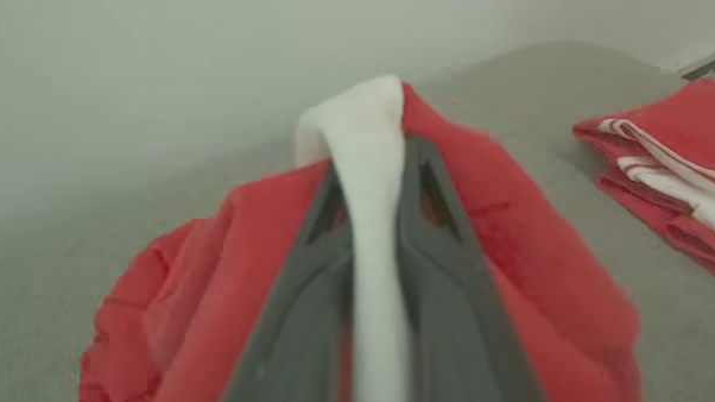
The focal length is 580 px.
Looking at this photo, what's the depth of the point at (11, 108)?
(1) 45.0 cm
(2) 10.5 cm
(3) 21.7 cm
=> (1)
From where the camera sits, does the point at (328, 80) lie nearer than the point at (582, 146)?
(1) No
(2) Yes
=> (1)
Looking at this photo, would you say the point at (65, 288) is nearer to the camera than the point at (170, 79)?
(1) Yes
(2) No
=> (1)
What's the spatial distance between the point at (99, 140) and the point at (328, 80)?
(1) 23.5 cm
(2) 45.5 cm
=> (1)
